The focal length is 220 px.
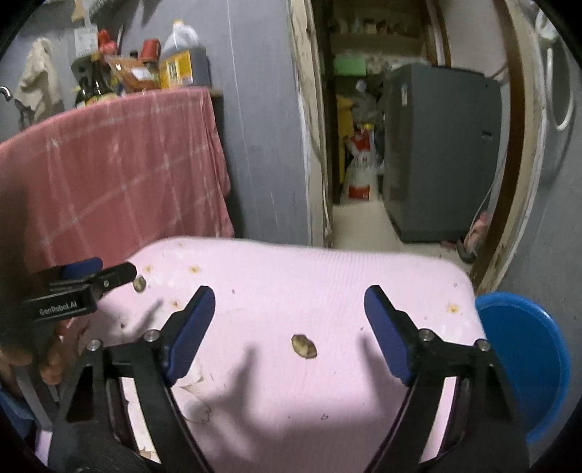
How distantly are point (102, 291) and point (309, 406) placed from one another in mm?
173

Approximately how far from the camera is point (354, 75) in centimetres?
122.0

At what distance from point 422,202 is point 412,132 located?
322 millimetres

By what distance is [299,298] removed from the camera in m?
0.20

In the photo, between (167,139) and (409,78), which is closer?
(167,139)

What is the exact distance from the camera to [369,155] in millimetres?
1335

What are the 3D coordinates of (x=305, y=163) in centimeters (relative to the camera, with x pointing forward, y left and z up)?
(57.5, -4.9, 18.0)

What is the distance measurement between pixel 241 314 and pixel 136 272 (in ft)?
0.36

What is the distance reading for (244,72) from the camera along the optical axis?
465 mm

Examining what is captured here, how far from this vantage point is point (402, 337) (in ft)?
0.22

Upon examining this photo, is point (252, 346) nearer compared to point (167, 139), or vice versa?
point (252, 346)

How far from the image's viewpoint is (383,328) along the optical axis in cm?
8.4

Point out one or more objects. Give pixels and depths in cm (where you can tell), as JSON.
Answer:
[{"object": "blue bin", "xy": [527, 364]}, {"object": "smaller brown scrap", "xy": [304, 346], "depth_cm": 15.4}]

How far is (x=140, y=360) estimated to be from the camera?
55 millimetres

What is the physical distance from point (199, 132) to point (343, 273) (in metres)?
0.43

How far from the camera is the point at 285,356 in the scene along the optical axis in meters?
0.15

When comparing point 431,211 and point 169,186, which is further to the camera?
point 431,211

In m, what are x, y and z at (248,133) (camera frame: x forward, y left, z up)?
(0.558, 0.104, 0.263)
